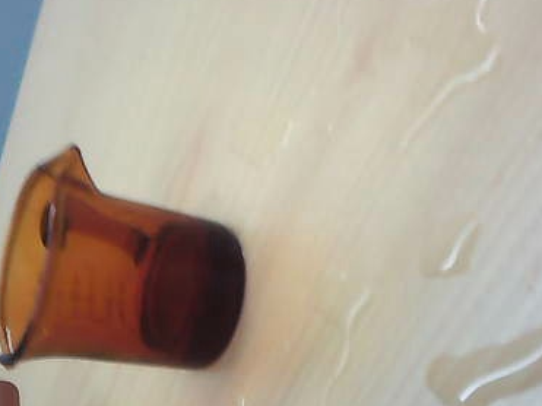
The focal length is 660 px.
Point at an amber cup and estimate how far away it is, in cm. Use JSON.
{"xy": [107, 278], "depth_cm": 18.1}
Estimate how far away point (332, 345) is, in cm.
16.2
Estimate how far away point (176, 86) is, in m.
0.277
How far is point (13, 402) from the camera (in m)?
0.294
